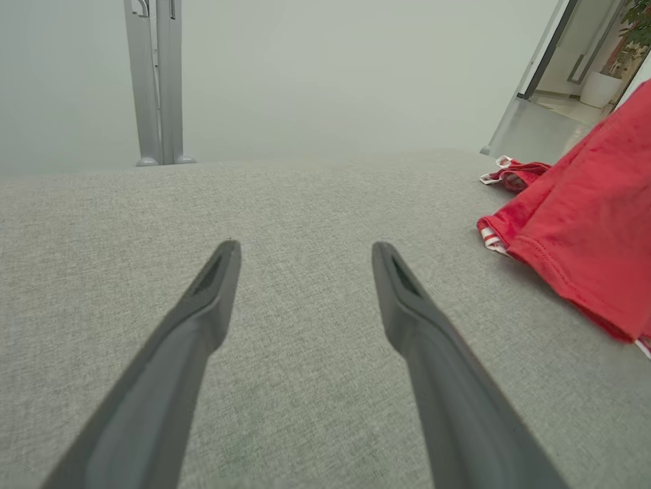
Q: How far is pixel <331, 158> from me, looking through this camera? Spell it out.
A: forty-three centimetres
Q: Is pixel <419, 73> nearer than 32 centimetres to the camera or not? Yes or no?
A: no
Q: Depth to pixel <7, 248>, please. Spell it out.
A: eighteen centimetres
Q: Of the two, pixel <283, 436> and pixel <319, 47>, which one is farther back?
A: pixel <319, 47>
Q: What is the depth value of pixel <540, 408>? Spell it out.
A: nineteen centimetres
Q: How far off is pixel <350, 185> from whoever took this picture? Spell it out.
A: thirty-six centimetres
Q: In the actual world, pixel <319, 47> is how far from pixel <350, 185>? Spell it out.
A: forty-one centimetres
